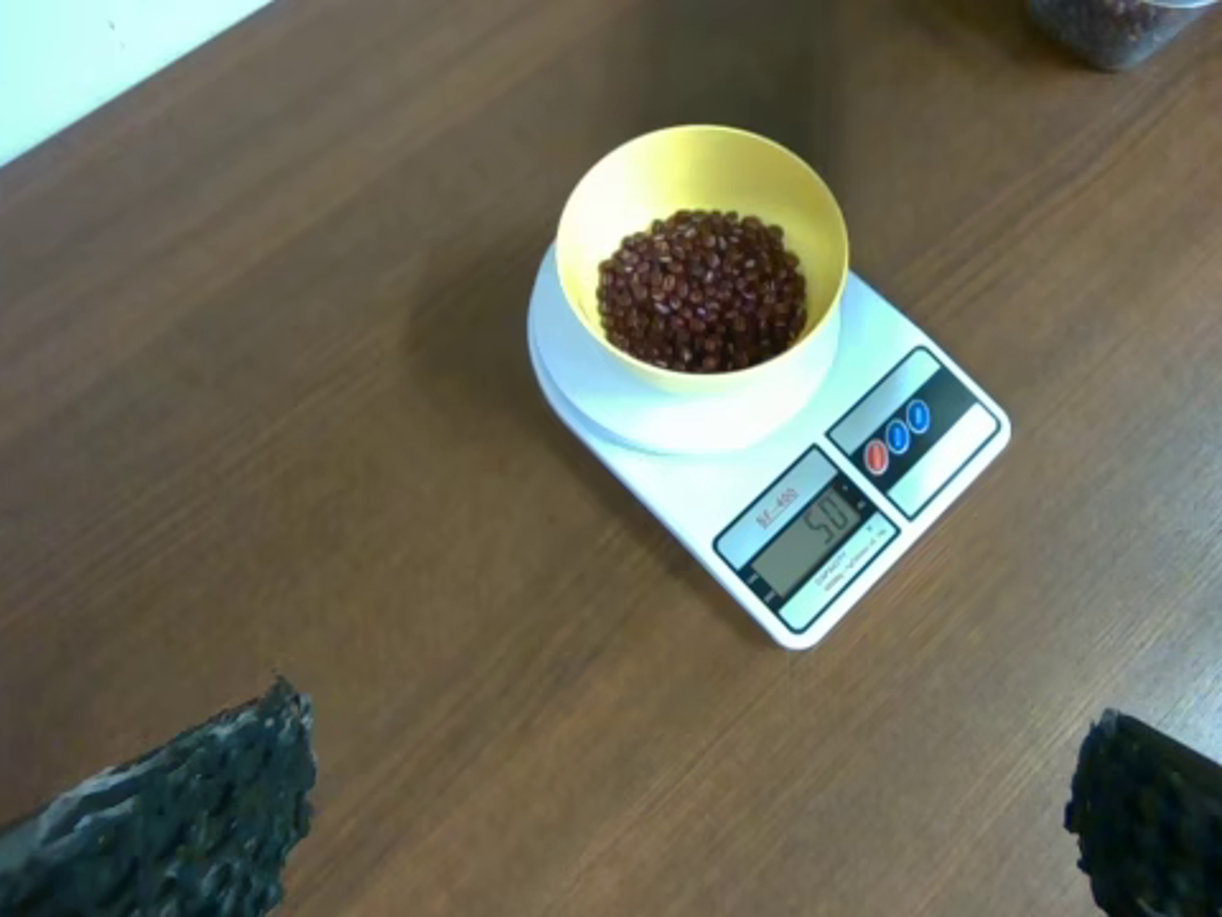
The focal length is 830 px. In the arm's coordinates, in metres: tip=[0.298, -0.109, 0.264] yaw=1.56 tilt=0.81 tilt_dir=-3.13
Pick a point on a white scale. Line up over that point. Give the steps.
White scale: at (798, 480)
Going straight down, the gripper lands at: (713, 763)
Gap right in the image ~ 0.038 m
Gap up in the image ~ 0.120 m
Image right, in the arm's axes = (cos(yaw), sin(yaw)) = (cos(1.56), sin(1.56)) = (0.011, 1.000)
Image up, in the arm's axes = (-sin(yaw), cos(yaw)) = (-1.000, 0.011)
Move = gap right * image right + gap up * image up = 0.038 * (0.011, 1.000) + 0.120 * (-1.000, 0.011) = (-0.120, 0.039) m
New position = tip + move = (0.298, -0.109) + (-0.120, 0.039) = (0.178, -0.070) m
Distance to move = sqrt((-0.120)**2 + 0.039**2) = 0.126 m
Lined up already (within 0.02 m)? 0.126 >= 0.02, so no
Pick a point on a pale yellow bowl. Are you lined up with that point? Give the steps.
Pale yellow bowl: at (696, 166)
Going straight down, the gripper lands at: (713, 763)
Gap right in the image ~ -0.009 m
Gap up in the image ~ 0.252 m
Image right, in the arm's axes = (cos(yaw), sin(yaw)) = (cos(1.56), sin(1.56)) = (0.011, 1.000)
Image up, in the arm's axes = (-sin(yaw), cos(yaw)) = (-1.000, 0.011)
Move = gap right * image right + gap up * image up = -0.009 * (0.011, 1.000) + 0.252 * (-1.000, 0.011) = (-0.252, -0.006) m
New position = tip + move = (0.298, -0.109) + (-0.252, -0.006) = (0.046, -0.115) m
Distance to move = sqrt((-0.252)**2 + (-0.006)**2) = 0.252 m
Lined up (within 0.02 m)? 0.252 >= 0.02, so no
